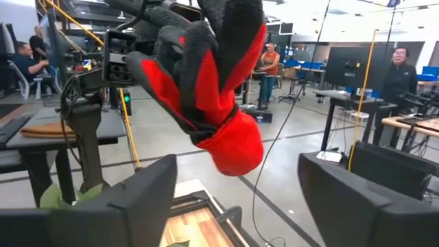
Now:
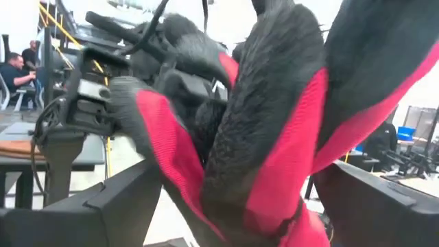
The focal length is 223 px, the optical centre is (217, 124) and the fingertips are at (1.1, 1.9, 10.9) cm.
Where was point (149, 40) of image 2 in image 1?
[145, 11]
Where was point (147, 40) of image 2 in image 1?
[144, 12]
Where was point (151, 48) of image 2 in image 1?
[149, 18]
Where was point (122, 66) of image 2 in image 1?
[131, 39]
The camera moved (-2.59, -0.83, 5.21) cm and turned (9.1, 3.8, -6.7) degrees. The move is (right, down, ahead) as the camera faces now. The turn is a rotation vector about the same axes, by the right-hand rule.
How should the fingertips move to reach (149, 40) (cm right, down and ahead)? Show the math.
Same point in image 1: (145, 11)
Lens distortion: small
Corrected for the turn = (145, 11) rotated by (-9.1, -3.8, 6.7) degrees = (145, 43)
Disparity in x = 145 - 149 = -4 px, too small to triangulate
Estimated depth ≈ 24.1 cm
Right of the camera = (x - centre x) × depth / focal length = (149 - 217) × 24.1 / 223 = -7.3 cm
Down from the camera = (y - centre y) × depth / focal length = (40 - 124) × 24.1 / 223 = -9.1 cm
From the fingertips = (right, down, depth) - fingertips = (-7.3, -9.1, 24.1) - (1.1, 1.9, 10.9) = (-8.4, -11.0, 13.2) cm
Between the fingers? no
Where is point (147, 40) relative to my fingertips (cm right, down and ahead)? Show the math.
Same point in image 1: (144, 12)
Lens distortion: small
Corrected for the turn = (144, 12) rotated by (-9.1, -3.8, 6.7) degrees = (144, 43)
Disparity in x = 144 - 147 = -3 px, too small to triangulate
Estimated depth ≈ 24.0 cm
Right of the camera = (x - centre x) × depth / focal length = (147 - 217) × 24.0 / 223 = -7.5 cm
Down from the camera = (y - centre y) × depth / focal length = (40 - 124) × 24.0 / 223 = -9.0 cm
From the fingertips = (right, down, depth) - fingertips = (-7.5, -9.0, 24.0) - (1.1, 1.9, 10.9) = (-8.6, -10.9, 13.1) cm
Between the fingers? no
